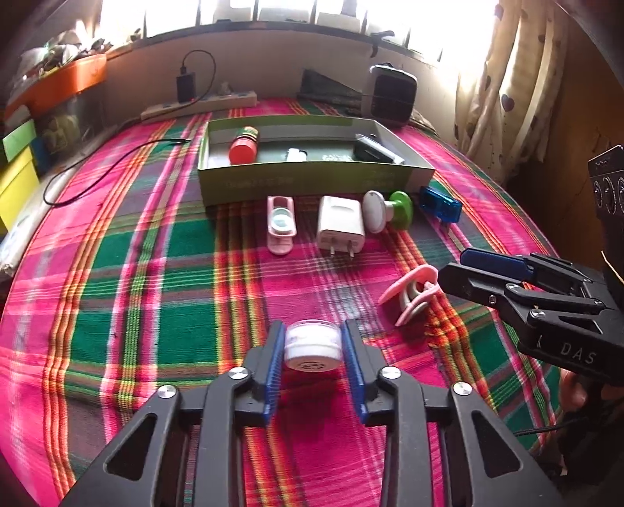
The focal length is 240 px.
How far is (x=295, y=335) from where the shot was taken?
10.4cm

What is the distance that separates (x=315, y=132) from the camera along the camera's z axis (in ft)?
0.979

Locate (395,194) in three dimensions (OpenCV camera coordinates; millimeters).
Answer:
(71, -60, 189)

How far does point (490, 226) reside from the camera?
239 mm

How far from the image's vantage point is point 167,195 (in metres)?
0.194

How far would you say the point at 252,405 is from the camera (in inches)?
2.64

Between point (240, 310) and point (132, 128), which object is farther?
point (132, 128)

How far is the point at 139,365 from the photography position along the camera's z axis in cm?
10.1

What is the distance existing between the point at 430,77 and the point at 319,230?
29.14 inches

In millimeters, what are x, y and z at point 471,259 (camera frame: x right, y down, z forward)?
(121, -4, 153)

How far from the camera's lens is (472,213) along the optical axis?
246mm

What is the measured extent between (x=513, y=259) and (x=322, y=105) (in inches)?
20.41

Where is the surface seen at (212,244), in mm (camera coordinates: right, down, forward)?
(-71, -15, 163)

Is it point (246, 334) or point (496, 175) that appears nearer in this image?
point (246, 334)

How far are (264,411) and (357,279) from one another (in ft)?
0.363

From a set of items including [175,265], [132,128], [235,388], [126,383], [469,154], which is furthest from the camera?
[469,154]

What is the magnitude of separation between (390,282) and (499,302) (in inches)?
3.07

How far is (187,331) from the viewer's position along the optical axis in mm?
120

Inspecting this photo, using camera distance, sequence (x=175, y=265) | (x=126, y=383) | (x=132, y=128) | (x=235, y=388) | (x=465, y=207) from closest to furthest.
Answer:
1. (x=235, y=388)
2. (x=126, y=383)
3. (x=175, y=265)
4. (x=465, y=207)
5. (x=132, y=128)

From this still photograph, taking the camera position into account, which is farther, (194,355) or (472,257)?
(472,257)

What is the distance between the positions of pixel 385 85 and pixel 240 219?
418 mm

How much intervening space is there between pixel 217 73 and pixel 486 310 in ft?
2.171

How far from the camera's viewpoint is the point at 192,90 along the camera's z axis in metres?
0.359
